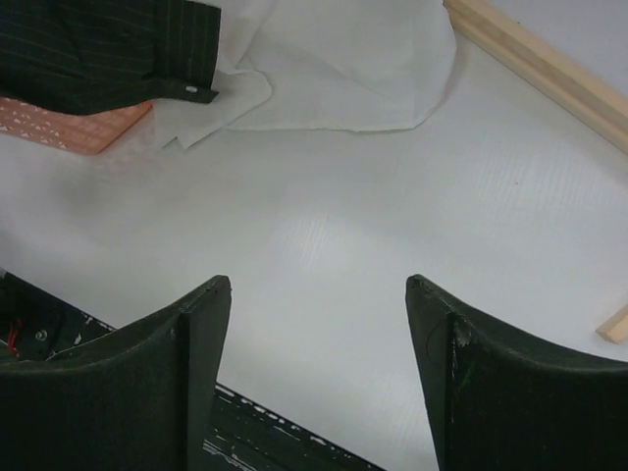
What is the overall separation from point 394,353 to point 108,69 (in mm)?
378

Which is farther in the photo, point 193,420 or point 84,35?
point 84,35

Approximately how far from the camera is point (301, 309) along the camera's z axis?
1.344 ft

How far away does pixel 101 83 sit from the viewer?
0.352 meters

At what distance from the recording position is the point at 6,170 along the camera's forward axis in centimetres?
56.9

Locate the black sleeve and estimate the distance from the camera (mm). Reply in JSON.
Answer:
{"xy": [98, 44], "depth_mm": 337}

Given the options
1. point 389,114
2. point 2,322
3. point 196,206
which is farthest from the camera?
point 2,322

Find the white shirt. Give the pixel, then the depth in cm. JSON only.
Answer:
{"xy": [334, 59], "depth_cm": 43.0}

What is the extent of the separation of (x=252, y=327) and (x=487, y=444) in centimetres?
36.6

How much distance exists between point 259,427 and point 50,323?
0.316 m

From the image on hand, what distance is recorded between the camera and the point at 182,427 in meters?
0.097

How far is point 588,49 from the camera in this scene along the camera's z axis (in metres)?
0.358

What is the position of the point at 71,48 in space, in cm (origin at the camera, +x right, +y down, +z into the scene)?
(-21.5, -16.6, 32.8)

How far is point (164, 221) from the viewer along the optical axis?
0.475m

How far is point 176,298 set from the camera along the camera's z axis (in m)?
0.457

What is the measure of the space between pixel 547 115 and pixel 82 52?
427 millimetres

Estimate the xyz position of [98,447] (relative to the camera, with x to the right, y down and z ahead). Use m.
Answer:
(-0.038, 0.036, 0.066)

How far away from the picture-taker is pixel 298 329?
408 mm

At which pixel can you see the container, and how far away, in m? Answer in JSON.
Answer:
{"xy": [78, 123], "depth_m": 0.451}

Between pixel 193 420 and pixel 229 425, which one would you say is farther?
pixel 229 425
